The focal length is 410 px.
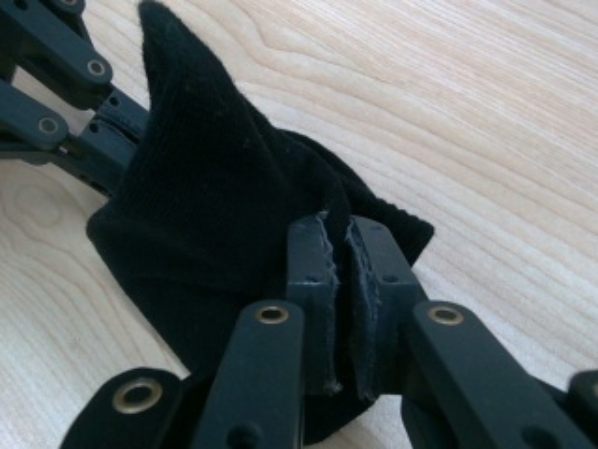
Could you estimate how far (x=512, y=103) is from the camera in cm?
16.6

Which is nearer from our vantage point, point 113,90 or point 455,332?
point 455,332

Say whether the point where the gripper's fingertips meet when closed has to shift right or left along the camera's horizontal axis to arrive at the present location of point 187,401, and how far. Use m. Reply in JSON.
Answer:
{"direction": "left", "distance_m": 0.024}

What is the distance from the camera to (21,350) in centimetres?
13.4

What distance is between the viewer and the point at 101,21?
0.669ft

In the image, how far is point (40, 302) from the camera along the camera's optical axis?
0.140m

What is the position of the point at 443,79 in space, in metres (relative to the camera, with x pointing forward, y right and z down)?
(0.174, 0.062, -0.062)

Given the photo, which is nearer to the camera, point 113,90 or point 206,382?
point 206,382

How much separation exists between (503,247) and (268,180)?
0.301 feet

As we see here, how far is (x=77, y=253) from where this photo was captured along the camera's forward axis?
0.148 metres

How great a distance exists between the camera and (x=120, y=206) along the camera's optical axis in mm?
98

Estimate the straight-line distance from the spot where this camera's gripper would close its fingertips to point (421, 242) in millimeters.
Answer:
30

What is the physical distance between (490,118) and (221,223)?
12.4cm

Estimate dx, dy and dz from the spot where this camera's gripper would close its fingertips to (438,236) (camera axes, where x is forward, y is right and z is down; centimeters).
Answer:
(3.0, 4.0, -0.2)

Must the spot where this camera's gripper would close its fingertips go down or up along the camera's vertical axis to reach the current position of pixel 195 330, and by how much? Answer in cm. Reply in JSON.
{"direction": "down", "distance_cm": 2.1}

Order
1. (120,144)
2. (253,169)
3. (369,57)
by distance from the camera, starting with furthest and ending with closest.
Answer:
(369,57) → (120,144) → (253,169)

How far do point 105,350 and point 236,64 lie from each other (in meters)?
0.131

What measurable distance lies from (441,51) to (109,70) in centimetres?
13.8

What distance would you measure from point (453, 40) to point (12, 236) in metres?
0.202

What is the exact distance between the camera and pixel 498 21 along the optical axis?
18.7cm

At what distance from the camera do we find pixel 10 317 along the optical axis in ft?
0.456

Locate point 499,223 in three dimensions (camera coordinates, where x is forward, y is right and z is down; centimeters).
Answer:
(14.3, 7.1, 0.0)

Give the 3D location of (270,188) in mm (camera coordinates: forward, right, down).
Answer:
(95, -7, -8)

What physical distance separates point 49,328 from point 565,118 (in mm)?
207

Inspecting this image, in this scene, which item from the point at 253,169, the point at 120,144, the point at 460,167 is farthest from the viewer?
the point at 460,167

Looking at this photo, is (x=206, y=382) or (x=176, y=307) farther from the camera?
(x=176, y=307)

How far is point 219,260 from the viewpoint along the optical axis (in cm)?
10.0
